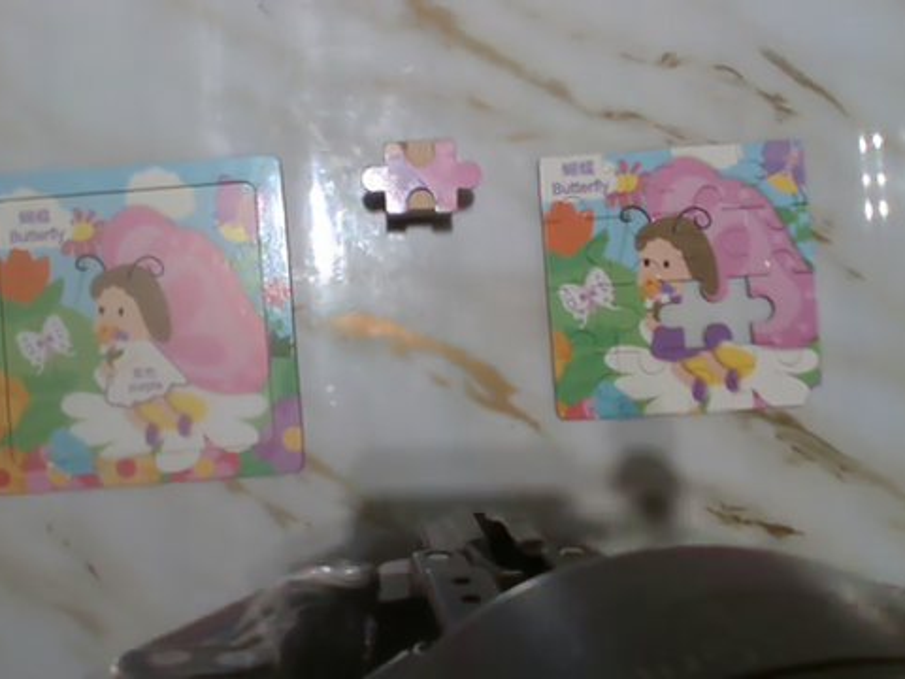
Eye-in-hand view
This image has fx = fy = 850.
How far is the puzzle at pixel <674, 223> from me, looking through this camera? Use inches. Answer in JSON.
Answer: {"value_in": 15.5}
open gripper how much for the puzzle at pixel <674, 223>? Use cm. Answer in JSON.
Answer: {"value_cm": 12.0}
